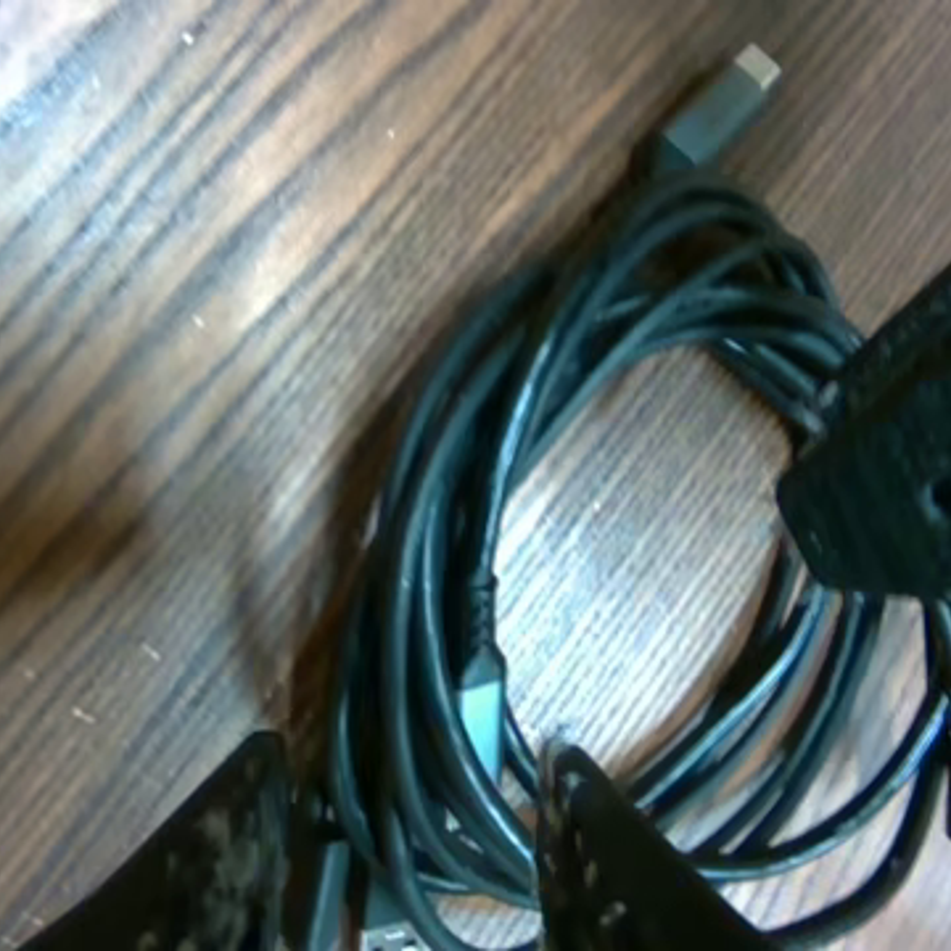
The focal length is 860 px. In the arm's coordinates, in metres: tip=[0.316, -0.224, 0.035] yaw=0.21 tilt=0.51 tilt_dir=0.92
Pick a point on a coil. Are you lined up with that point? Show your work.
Coil: at (463, 532)
Going straight down, the gripper lands at: (310, 657)
Error right in the picture ~ 0.021 m
Error up in the picture ~ 0.020 m
Picture right, in the arm's axes = (cos(yaw), sin(yaw)) = (cos(0.21), sin(0.21)) = (0.978, 0.208)
Picture up, in the arm's axes = (-sin(yaw), cos(yaw)) = (-0.208, 0.978)
Move = error right * picture right + error up * picture up = 0.021 * (0.978, 0.208) + 0.020 * (-0.208, 0.978) = (0.016, 0.024) m
New position = tip + move = (0.316, -0.224) + (0.016, 0.024) = (0.332, -0.200) m
Length of the move = sqrt(0.016**2 + 0.024**2) = 0.029 m
Lined up (within 0.02 m)? 0.029 >= 0.02, so no
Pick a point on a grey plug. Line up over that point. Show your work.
Grey plug: at (719, 114)
Going straight down, the gripper lands at: (310, 657)
Error right in the picture ~ 0.073 m
Error up in the picture ~ 0.089 m
Picture right, in the arm's axes = (cos(yaw), sin(yaw)) = (cos(0.21), sin(0.21)) = (0.978, 0.208)
Picture up, in the arm's axes = (-sin(yaw), cos(yaw)) = (-0.208, 0.978)
Move = error right * picture right + error up * picture up = 0.073 * (0.978, 0.208) + 0.089 * (-0.208, 0.978) = (0.053, 0.102) m
New position = tip + move = (0.316, -0.224) + (0.053, 0.102) = (0.369, -0.122) m
Length of the move = sqrt(0.053**2 + 0.102**2) = 0.115 m
Lined up already (within 0.02 m)? 0.115 >= 0.02, so no
